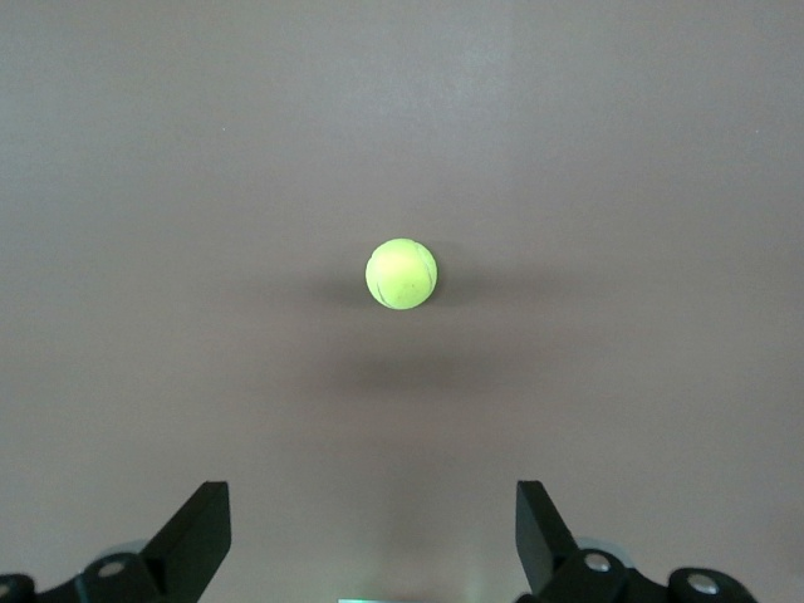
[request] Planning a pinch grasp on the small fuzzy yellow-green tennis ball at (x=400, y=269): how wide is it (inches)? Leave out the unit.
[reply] 2.5
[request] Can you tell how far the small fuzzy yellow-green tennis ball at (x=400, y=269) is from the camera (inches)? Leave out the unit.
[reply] 17.2
